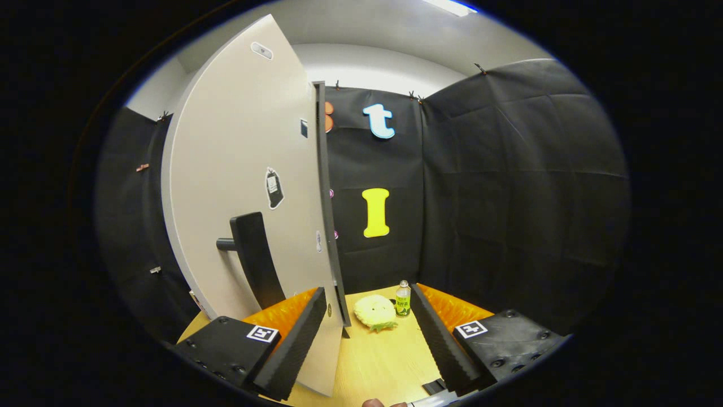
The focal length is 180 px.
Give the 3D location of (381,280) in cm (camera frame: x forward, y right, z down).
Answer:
(104.6, 9.1, 47.9)

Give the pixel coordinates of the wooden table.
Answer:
(384, 362)

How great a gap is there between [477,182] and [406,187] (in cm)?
40.0

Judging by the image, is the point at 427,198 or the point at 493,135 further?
the point at 427,198

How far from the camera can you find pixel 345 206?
3.066 ft

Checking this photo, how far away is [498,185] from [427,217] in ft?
1.602

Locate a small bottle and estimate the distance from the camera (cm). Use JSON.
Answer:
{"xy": [402, 298], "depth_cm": 62.6}

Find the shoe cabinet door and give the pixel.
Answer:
(243, 186)

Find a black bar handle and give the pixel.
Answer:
(255, 261)

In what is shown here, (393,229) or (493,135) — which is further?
(393,229)

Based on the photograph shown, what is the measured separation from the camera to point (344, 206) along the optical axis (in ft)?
3.062

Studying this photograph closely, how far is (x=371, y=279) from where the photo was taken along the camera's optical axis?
3.377 ft

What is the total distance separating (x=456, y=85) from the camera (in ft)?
2.162

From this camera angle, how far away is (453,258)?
90.2 cm

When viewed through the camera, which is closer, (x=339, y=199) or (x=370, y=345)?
(x=370, y=345)

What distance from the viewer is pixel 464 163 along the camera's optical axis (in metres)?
0.781

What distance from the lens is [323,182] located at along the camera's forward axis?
15.07 inches

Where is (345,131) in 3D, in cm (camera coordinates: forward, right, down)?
(87.0, -10.8, -46.6)

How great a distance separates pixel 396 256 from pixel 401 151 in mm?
696

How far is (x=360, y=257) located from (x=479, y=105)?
1080 mm

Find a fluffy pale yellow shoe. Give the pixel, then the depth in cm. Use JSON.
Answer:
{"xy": [375, 312], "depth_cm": 60.2}

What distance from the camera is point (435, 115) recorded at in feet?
2.944
